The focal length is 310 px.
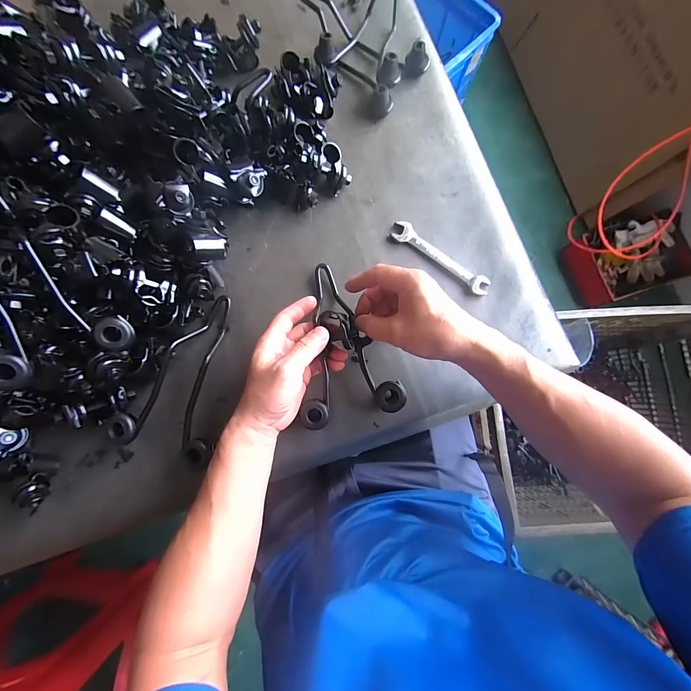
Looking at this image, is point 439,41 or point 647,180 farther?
point 439,41

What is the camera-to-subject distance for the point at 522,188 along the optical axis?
4.248 ft

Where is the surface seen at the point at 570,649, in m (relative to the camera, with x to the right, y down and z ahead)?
(0.156, 0.210, 0.216)

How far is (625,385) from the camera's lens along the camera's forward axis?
1070mm

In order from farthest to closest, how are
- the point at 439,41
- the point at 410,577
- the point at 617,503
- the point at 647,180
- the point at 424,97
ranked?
the point at 439,41, the point at 647,180, the point at 424,97, the point at 410,577, the point at 617,503

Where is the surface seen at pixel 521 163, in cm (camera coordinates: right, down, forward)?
(72.3, -74.9, 128.5)

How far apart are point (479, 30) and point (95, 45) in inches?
52.10

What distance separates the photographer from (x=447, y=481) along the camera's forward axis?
440mm

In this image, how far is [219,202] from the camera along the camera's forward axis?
14.85 inches

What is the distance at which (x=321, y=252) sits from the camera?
408 millimetres

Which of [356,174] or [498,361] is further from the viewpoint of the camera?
[356,174]

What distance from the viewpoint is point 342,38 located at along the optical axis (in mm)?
450

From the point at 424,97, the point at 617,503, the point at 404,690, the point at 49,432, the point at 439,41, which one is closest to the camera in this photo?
the point at 404,690

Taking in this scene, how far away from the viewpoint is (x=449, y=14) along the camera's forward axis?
3.697ft

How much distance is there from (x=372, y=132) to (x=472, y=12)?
3.696 feet

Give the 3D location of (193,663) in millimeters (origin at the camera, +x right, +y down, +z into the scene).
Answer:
(-120, 251, 246)

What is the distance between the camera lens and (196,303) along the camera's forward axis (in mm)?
375

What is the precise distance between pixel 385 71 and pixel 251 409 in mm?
473

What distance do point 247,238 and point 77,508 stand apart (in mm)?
380

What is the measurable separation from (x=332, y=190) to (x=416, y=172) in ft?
0.399

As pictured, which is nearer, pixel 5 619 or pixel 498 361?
pixel 498 361

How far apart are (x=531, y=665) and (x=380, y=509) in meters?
0.211

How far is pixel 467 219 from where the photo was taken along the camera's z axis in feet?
1.385
